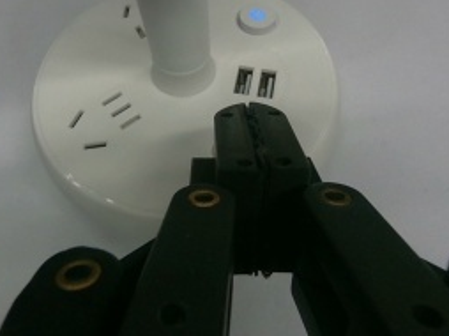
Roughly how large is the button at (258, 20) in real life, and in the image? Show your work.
Physical size ≈ 1.6 cm
Edges: (237, 20), (276, 20)
Size in pixels = 276 - 237 = 39 px
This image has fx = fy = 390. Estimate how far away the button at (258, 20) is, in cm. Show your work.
Distance = focal length · physical size / size in pixels = 390 · 1.6 / 39 = 16.0 cm
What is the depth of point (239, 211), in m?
0.08
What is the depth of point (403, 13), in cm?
20.0
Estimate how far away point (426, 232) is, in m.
0.14
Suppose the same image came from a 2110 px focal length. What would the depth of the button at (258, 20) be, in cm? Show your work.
Distance = focal length · physical size / size in pixels = 2110 · 1.6 / 39 = 86.6 cm
